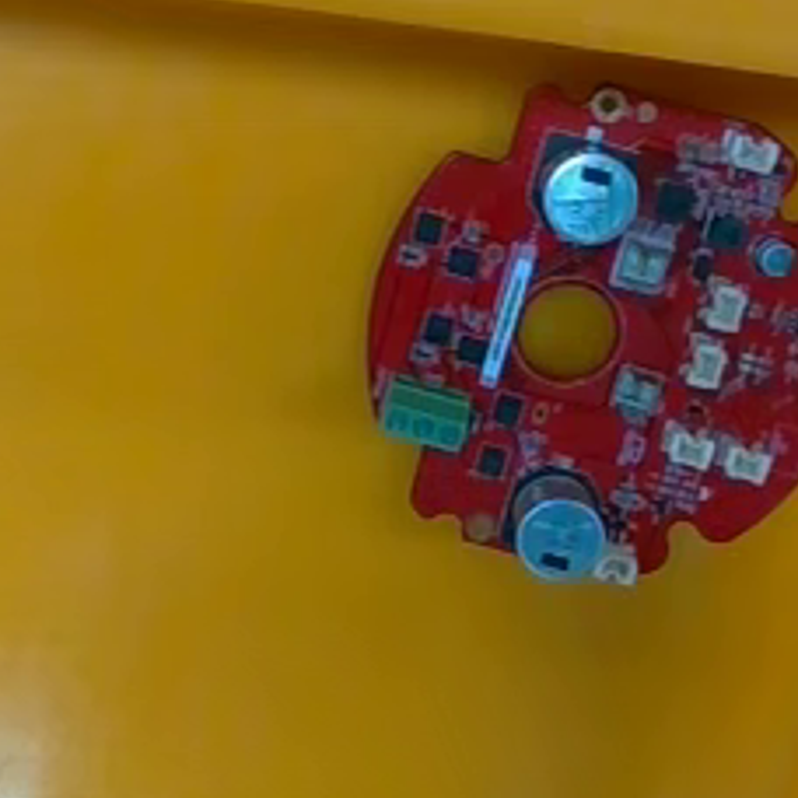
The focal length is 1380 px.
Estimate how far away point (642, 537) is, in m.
0.269
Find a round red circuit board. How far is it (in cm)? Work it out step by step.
Position in the image: (610, 330)
Edges: (549, 579), (672, 105)
Apparent size = √((672 - 549)² + (579 - 105)²) = 490 px
True size ≈ 8.9 cm
Depth = focal length · true size / apparent size = 1380 · 8.9 / 490 = 25.1 cm
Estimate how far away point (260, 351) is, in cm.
26.4
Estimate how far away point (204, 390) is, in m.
0.266
